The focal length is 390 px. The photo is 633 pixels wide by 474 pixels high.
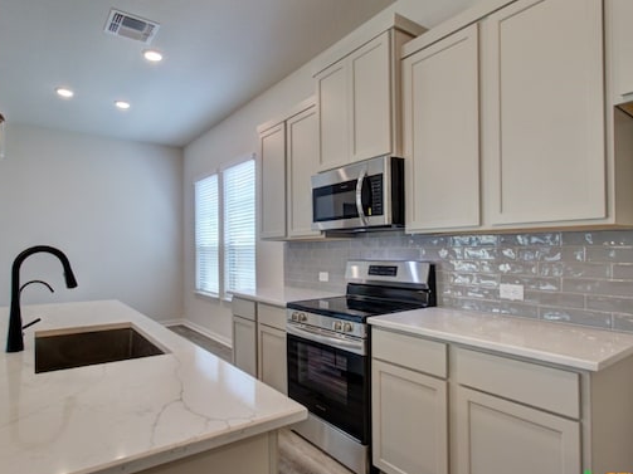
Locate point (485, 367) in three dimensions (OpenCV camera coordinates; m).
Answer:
(0.69, 0.54, 1.67)

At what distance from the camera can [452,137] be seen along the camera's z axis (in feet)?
6.96

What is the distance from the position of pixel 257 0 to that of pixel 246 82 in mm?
1334

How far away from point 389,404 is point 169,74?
344 centimetres

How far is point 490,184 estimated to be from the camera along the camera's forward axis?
77.7 inches

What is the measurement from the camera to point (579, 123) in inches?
66.3

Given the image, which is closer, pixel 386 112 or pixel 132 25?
pixel 386 112

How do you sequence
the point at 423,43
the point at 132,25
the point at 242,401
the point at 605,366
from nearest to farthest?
1. the point at 242,401
2. the point at 605,366
3. the point at 423,43
4. the point at 132,25

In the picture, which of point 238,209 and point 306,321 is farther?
point 238,209

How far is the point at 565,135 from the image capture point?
1725 millimetres

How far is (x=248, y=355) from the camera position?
10.7ft

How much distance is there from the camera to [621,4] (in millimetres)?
1581

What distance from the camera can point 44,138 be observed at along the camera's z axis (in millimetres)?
5141

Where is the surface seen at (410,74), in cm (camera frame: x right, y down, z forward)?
(54, -93, 232)

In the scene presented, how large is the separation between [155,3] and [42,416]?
2.73 metres

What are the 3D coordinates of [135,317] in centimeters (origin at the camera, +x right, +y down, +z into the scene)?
(-100, 44, 208)

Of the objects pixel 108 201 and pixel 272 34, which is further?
pixel 108 201

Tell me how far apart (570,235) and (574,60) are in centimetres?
77

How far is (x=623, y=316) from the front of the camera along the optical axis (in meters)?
1.80

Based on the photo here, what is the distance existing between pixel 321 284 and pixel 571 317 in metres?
1.89

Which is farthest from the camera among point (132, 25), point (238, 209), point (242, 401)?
point (238, 209)

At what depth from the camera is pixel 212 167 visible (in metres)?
5.44

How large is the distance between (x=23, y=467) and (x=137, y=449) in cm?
19
